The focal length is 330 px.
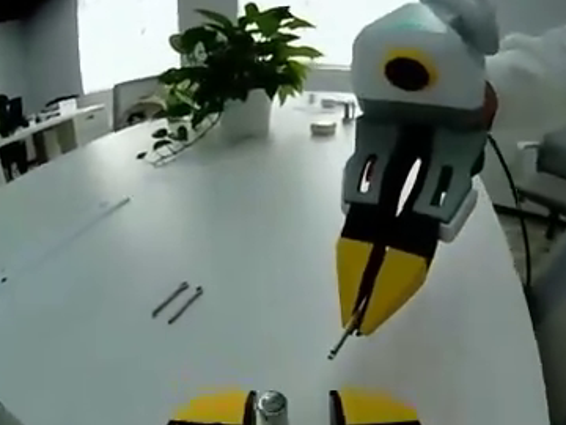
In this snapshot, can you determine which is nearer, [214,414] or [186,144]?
[214,414]

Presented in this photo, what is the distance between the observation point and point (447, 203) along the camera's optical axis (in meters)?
0.159

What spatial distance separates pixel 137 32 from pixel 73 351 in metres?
3.678

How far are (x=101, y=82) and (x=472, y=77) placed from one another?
14.048 ft

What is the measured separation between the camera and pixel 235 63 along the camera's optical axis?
741 mm

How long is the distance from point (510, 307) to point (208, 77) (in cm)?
75.2

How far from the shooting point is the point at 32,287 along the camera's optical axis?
30.9cm

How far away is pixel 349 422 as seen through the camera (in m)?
0.082

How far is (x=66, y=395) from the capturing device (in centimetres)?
18.7

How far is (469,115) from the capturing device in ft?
0.512

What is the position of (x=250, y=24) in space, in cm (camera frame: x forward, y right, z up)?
(75.8, -8.3, 48.6)

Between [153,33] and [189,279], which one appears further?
[153,33]

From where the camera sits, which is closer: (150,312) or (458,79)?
(458,79)

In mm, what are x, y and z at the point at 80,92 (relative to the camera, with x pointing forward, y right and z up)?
(3586, -2629, 1643)

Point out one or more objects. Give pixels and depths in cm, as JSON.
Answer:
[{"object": "potted plant", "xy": [235, 66], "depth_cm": 74.2}, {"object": "thin cotter pin", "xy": [348, 331], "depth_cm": 15.9}]

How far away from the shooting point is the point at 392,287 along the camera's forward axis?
154mm

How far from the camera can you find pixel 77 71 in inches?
136.92

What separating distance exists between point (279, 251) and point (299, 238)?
0.035 m
